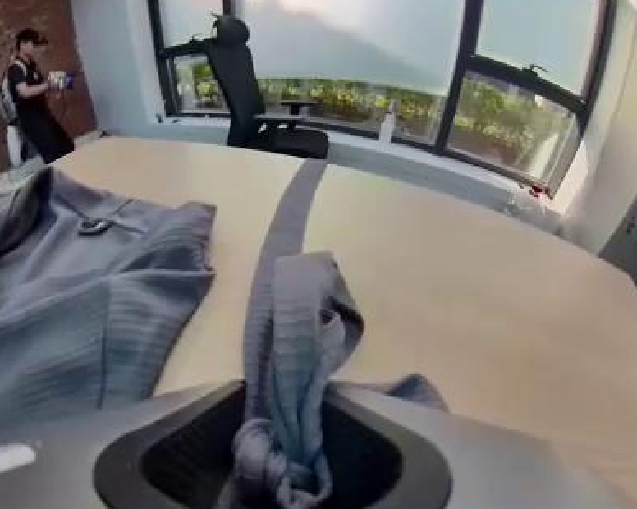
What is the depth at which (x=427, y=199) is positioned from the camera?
0.27 metres

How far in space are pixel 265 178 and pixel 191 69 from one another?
2522mm

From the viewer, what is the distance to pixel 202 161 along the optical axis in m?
0.31

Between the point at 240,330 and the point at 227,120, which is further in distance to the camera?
the point at 227,120

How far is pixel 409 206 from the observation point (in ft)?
0.84

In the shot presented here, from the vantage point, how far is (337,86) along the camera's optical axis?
64.97 inches

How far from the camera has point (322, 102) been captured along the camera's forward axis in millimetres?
1764

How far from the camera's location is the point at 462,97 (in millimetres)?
1405

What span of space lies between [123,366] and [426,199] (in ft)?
1.01

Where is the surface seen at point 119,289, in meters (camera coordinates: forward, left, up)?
(0.107, 0.107, -0.019)

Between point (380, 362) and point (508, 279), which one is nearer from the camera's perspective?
point (380, 362)

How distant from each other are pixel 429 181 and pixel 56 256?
1.72m

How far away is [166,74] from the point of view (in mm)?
1854

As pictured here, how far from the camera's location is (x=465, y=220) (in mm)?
251

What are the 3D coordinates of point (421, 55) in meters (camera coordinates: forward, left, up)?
(1.342, -0.703, 1.283)

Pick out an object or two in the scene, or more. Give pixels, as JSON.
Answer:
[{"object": "fabric belt", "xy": [286, 325]}]

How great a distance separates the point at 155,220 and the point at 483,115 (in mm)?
1988

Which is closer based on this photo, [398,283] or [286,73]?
[398,283]
